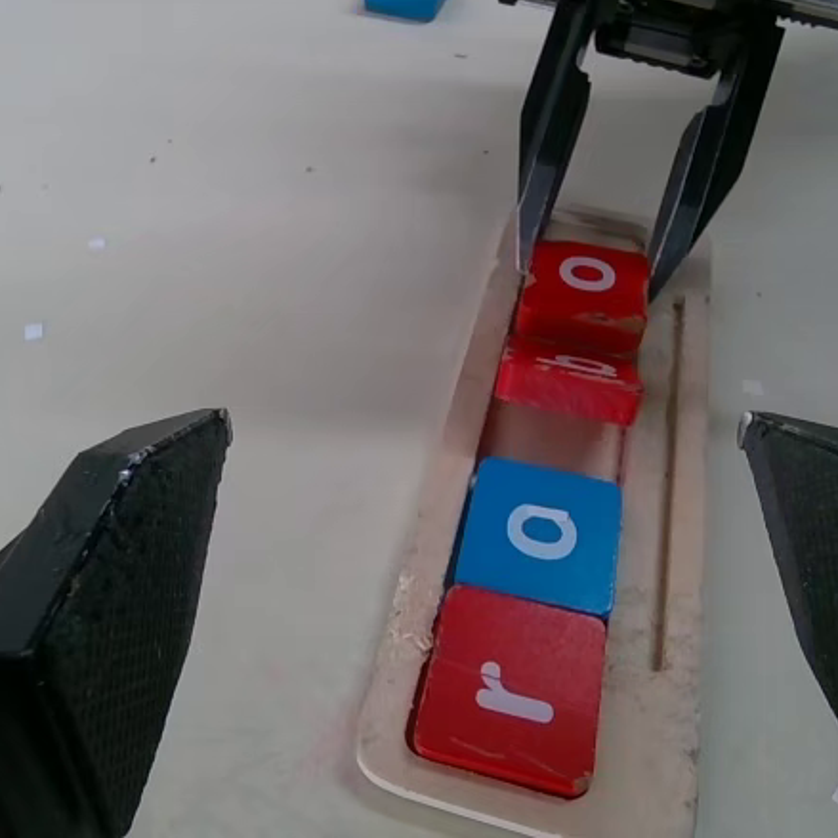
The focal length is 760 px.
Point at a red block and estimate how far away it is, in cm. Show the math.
Position in the image: (508, 703)
Edges: (496, 775), (539, 603)
Span in pixels = √((539 − 496)² + (775 − 603)²) = 177 px
True span ≈ 3.0 cm
Distance = focal length × true span / span in pixels = 760 × 3.0 / 177 = 12.9 cm
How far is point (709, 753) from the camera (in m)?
0.13
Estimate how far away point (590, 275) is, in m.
0.19
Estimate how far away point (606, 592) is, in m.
0.14
